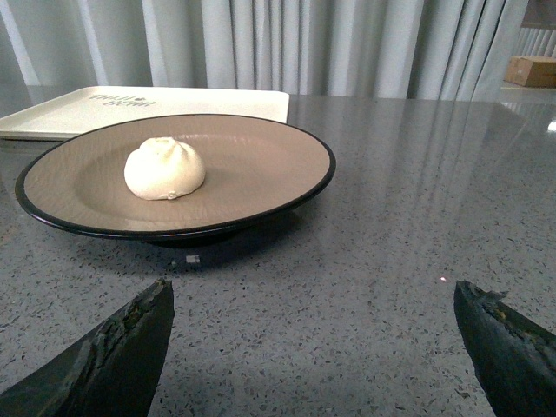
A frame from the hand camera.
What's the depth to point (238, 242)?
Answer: Around 9.8 inches
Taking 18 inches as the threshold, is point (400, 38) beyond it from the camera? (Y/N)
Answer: Y
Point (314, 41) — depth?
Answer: Around 25.5 inches
